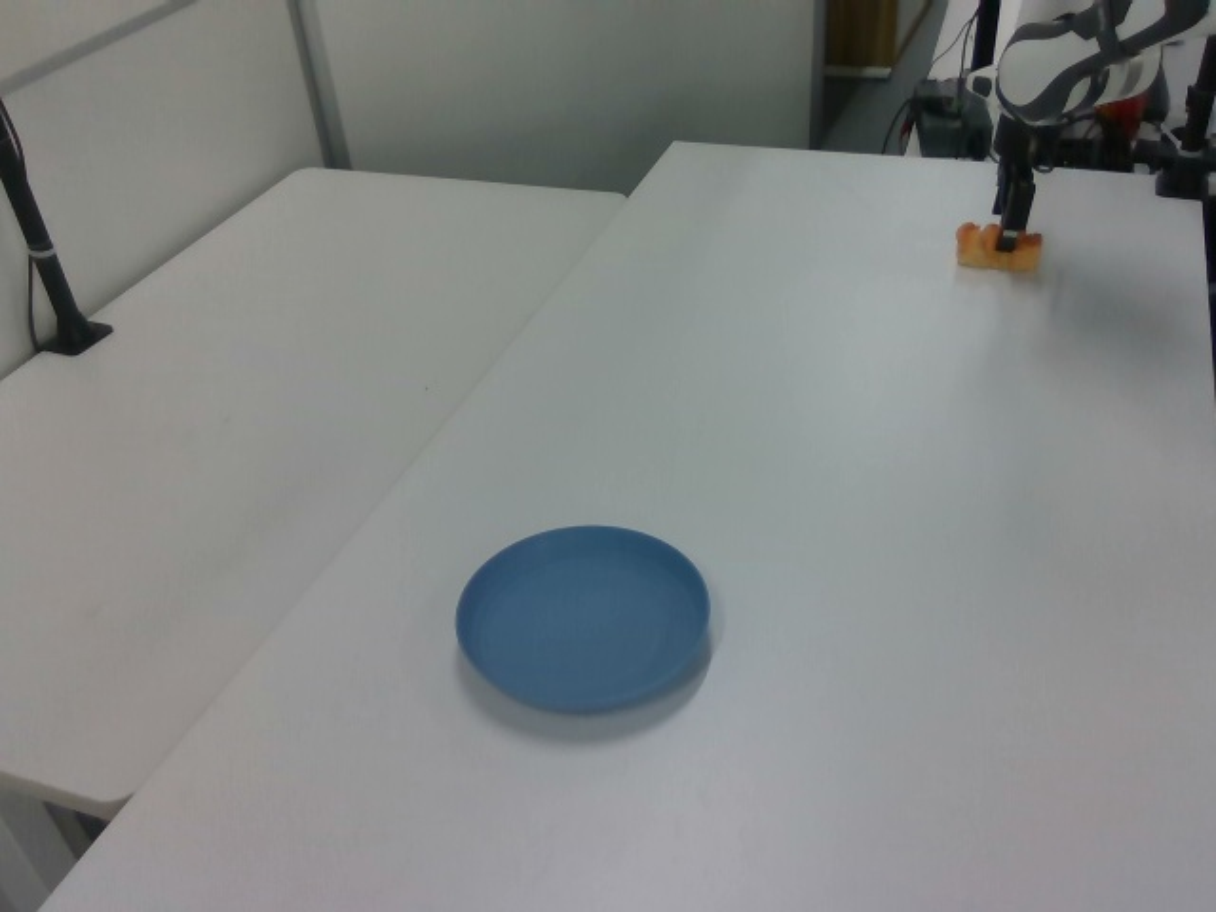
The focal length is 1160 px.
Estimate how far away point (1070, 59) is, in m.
1.19
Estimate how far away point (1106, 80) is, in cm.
123.8
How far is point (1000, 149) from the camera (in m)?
1.43
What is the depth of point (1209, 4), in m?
1.06
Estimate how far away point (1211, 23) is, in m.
1.08
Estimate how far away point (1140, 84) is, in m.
1.26
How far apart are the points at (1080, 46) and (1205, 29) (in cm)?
12.0
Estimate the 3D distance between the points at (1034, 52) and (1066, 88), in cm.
5.2
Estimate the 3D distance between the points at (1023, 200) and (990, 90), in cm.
13.9
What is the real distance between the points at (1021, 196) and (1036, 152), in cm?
5.5
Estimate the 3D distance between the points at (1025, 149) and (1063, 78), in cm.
21.0
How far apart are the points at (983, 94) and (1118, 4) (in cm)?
30.1
